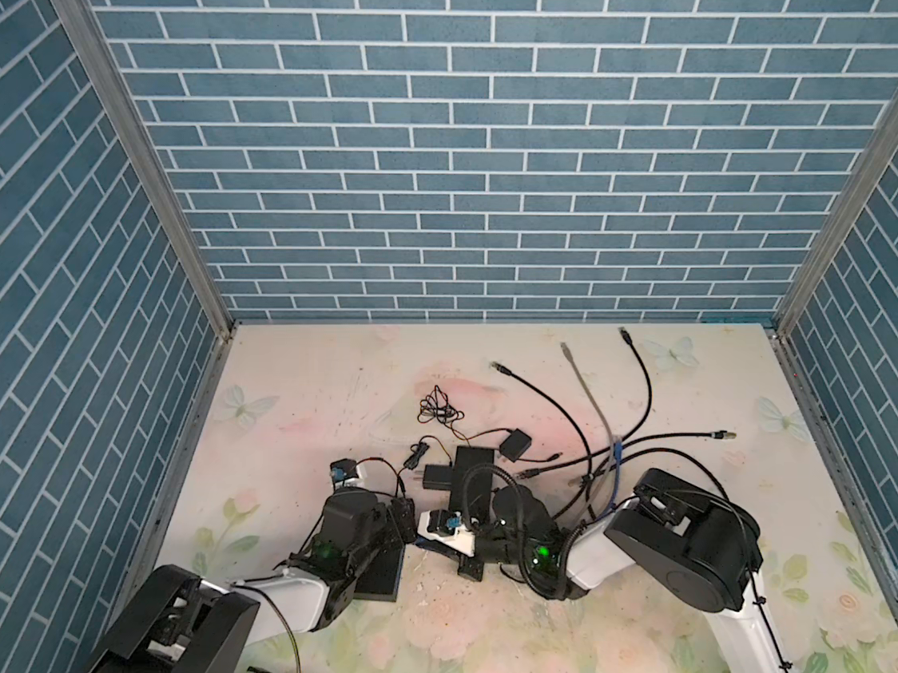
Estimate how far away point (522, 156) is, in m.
0.988
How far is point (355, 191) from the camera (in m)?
1.043
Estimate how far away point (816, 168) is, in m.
1.010
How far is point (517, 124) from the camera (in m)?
0.943
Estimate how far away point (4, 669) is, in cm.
69.3
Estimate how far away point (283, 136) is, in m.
0.959
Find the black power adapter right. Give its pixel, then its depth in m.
(518, 441), 1.040 m
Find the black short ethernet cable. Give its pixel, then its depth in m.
(498, 367), 1.161 m
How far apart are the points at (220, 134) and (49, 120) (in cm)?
23.8
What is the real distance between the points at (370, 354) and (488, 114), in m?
0.520
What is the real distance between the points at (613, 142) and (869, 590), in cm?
80.4
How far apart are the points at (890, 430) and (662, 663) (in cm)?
54.0
